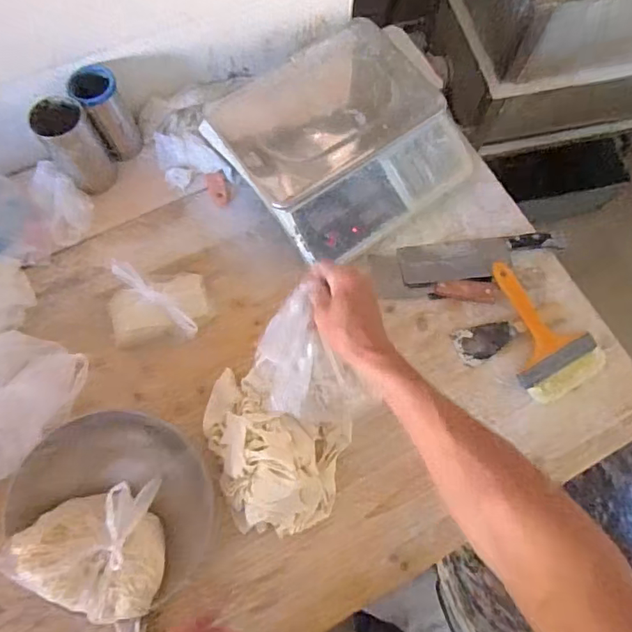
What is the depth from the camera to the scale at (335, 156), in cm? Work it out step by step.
Edges: (259, 199), (429, 80)
Physical size across the line of sight ≈ 33.0 cm
Apparent size = sqrt((429 - 259)^2 + (199 - 80)^2) = 208 px
Focal length ≈ 510 px
Depth = focal length * physical size / apparent size = 510 * 33.0 / 208 = 80.9 cm
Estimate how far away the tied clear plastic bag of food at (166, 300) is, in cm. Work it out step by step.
Edges: (108, 305), (211, 306)
Physical size across the line of sight ≈ 15.1 cm
Apparent size = sqrt((211 - 108)^2 + (306 - 305)^2) = 103 px
Depth = focal length * physical size / apparent size = 510 * 15.1 / 103 = 74.8 cm
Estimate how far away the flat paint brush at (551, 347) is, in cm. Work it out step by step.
Edges: (492, 270), (604, 364)
Physical size across the line of sight ≈ 21.6 cm
Apparent size = sqrt((604 - 492)^2 + (364 - 270)^2) = 146 px
Depth = focal length * physical size / apparent size = 510 * 21.6 / 146 = 75.5 cm
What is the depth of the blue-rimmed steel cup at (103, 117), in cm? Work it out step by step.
Edges: (79, 68), (139, 152)
Physical size across the line of sight ≈ 16.1 cm
Apparent size = sqrt((139 - 79)^2 + (152 - 68)^2) = 103 px
Depth = focal length * physical size / apparent size = 510 * 16.1 / 103 = 79.7 cm
